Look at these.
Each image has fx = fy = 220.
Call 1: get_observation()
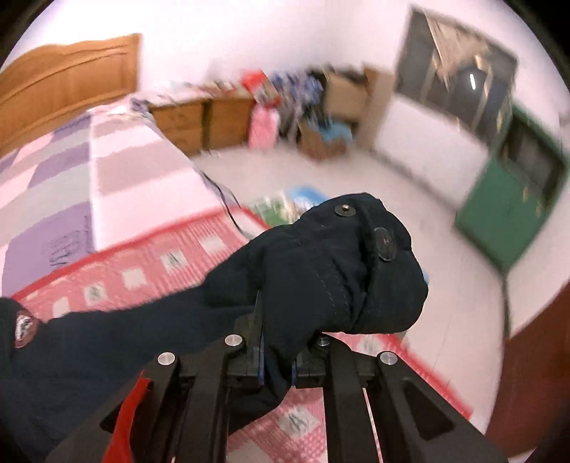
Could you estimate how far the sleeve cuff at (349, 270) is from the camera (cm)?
8.8cm
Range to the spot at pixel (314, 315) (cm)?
8.2cm
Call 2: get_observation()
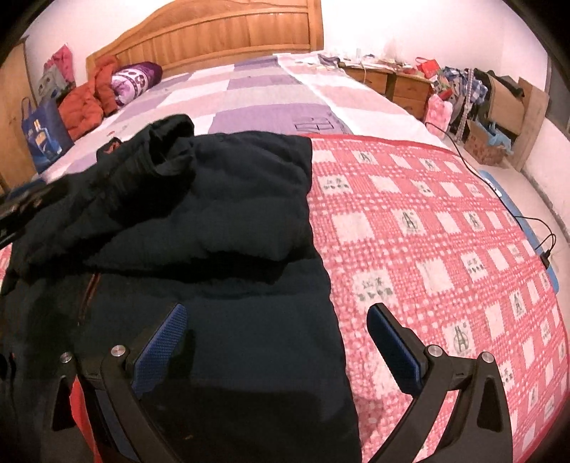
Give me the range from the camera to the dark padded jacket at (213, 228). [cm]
17.4cm
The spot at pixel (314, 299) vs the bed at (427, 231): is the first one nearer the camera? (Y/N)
Y
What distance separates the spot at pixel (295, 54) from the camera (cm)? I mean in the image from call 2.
122.8cm
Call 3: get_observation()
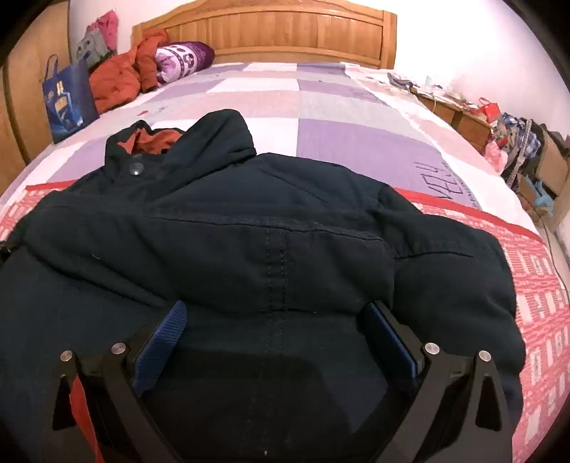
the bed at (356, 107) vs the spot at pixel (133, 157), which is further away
The bed at (356, 107)
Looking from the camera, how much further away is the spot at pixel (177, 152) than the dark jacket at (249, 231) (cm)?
8.7cm
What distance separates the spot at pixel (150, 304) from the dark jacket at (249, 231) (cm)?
8.0cm
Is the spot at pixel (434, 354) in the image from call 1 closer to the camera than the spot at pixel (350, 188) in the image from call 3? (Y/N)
N
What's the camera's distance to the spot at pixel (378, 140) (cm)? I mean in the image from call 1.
257.0cm
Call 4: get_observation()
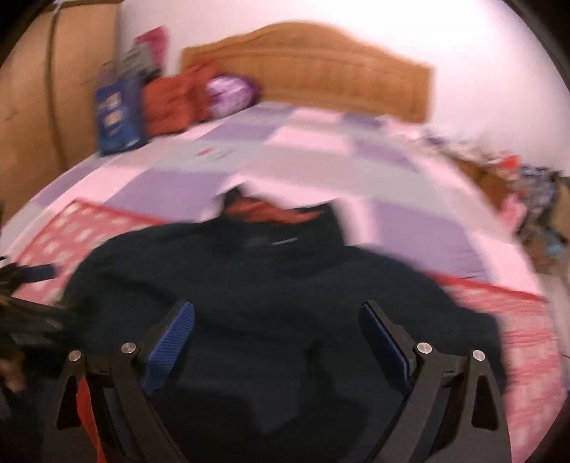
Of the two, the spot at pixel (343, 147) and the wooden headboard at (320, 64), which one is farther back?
The wooden headboard at (320, 64)
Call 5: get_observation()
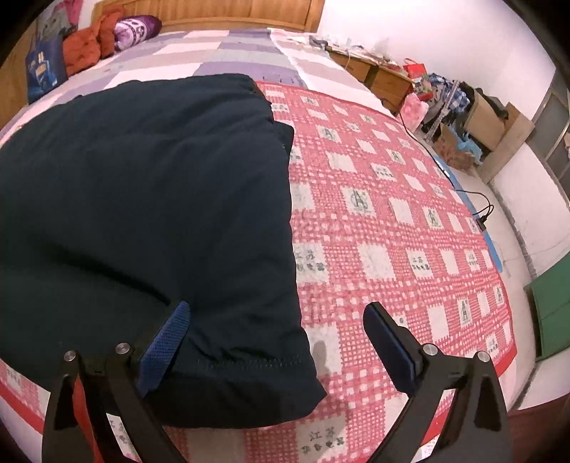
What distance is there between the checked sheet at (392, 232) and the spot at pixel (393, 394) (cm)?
18.5cm
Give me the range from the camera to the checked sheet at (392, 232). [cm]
24.6cm
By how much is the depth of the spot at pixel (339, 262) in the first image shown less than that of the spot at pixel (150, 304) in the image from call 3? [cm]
2.5cm
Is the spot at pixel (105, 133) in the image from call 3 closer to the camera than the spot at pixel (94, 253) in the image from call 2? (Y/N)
N
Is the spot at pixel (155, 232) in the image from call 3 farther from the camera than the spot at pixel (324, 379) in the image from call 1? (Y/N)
Y
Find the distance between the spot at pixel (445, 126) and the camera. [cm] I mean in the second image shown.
139.4cm
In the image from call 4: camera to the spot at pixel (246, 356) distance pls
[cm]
18.3cm
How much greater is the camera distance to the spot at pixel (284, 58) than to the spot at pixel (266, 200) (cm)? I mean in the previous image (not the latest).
83.8cm
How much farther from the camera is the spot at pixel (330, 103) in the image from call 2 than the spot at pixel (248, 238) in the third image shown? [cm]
45.4cm
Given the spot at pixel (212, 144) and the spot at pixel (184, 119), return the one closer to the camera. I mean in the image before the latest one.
The spot at pixel (212, 144)
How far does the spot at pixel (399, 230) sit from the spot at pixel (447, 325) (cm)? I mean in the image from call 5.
14.0cm
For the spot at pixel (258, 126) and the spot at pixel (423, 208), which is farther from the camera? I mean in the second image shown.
The spot at pixel (258, 126)
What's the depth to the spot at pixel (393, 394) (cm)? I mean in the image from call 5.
14.3cm
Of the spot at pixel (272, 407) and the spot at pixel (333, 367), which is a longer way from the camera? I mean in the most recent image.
The spot at pixel (333, 367)
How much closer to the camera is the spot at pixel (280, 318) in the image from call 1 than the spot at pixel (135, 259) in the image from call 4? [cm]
17.6cm
